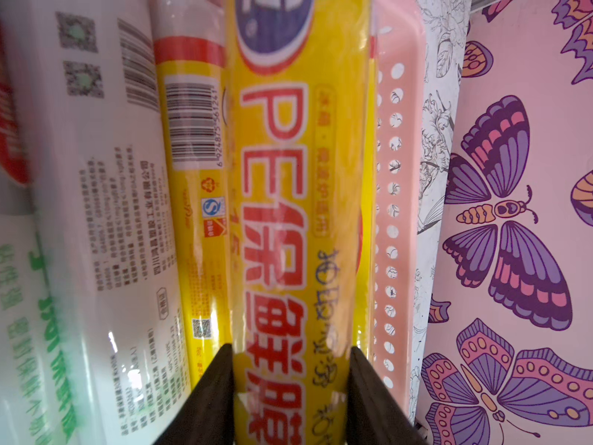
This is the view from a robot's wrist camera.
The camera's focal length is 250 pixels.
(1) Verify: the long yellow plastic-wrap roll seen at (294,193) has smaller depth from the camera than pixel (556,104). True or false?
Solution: true
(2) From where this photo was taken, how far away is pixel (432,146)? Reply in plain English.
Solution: Pixel (432,146) sits about 347 millimeters away.
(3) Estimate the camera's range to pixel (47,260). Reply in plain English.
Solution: 84 millimeters or so.
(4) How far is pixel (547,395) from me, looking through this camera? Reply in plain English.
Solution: Looks like 352 millimeters.
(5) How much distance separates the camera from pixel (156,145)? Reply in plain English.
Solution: Estimated at 103 millimeters.
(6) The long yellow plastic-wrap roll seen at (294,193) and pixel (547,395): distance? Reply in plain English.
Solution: Just about 507 millimeters.
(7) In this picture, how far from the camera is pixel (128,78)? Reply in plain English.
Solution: 92 millimeters or so.
